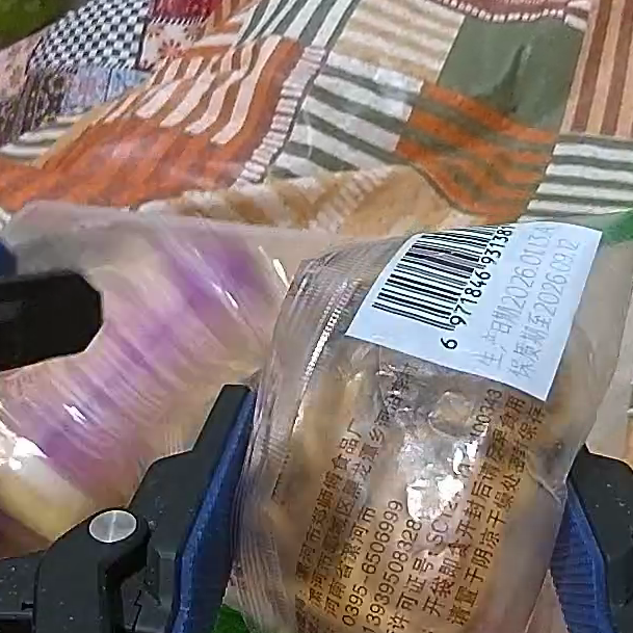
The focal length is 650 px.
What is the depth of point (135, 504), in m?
0.08
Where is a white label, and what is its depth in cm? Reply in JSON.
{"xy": [481, 302], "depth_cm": 10.0}
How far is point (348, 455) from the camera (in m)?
0.09
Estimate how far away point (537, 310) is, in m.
0.10
